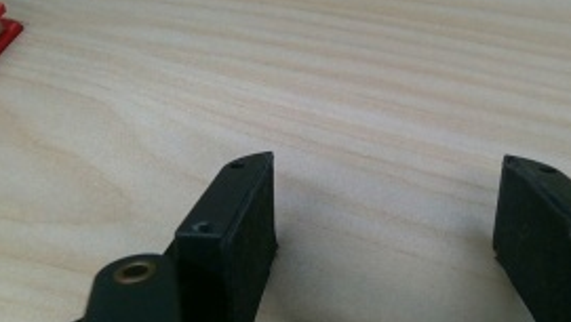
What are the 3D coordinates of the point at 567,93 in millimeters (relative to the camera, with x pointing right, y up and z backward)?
(82, 20, -123)

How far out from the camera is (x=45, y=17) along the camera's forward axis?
0.16 m

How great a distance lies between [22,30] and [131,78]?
0.04 m

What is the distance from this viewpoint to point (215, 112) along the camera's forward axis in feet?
0.43

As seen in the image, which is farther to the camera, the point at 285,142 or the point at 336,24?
the point at 336,24

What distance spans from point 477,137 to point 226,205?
0.08 metres

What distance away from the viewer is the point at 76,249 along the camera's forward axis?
115mm

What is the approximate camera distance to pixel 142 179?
0.403 feet

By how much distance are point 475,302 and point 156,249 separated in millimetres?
74

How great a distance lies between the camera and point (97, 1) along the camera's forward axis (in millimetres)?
161

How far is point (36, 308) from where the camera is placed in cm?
10.8

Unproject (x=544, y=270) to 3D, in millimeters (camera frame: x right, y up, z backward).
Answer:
(42, -18, -70)

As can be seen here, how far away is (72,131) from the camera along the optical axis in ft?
0.44

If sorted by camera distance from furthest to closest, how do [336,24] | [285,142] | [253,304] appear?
[336,24]
[285,142]
[253,304]

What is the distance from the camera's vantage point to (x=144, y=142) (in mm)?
129

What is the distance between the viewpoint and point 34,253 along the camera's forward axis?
4.53 inches

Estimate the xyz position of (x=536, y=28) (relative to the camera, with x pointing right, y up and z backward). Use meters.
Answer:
(0.080, 0.043, -0.137)

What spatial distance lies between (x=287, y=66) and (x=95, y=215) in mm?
66

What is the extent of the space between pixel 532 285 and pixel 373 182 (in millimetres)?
49

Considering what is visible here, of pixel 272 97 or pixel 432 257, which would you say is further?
pixel 272 97

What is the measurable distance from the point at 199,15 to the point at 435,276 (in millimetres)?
110

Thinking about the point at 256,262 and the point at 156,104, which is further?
the point at 156,104

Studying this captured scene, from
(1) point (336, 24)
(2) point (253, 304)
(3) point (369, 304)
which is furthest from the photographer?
(1) point (336, 24)
